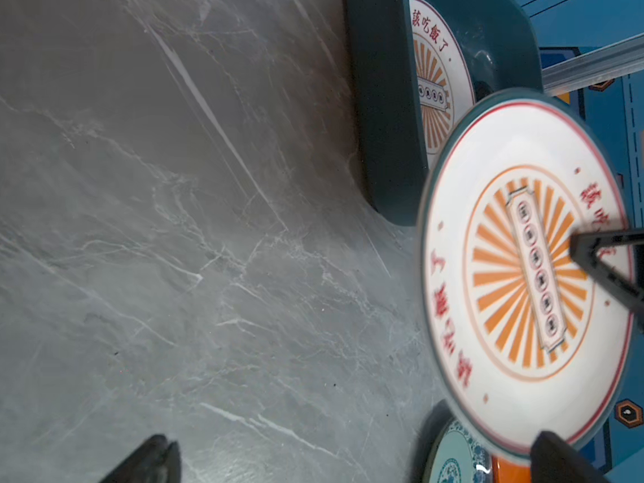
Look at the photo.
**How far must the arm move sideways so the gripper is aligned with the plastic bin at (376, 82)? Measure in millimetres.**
22 mm to the right.

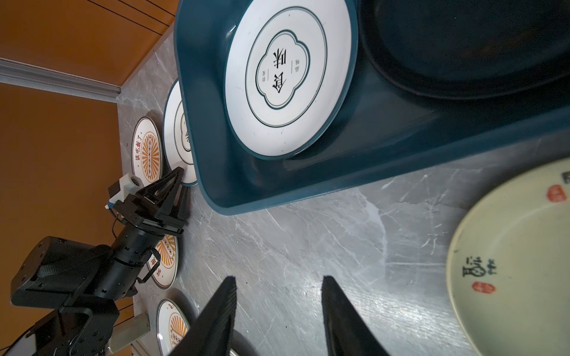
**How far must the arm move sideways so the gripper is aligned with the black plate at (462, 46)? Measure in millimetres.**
119 mm to the right.

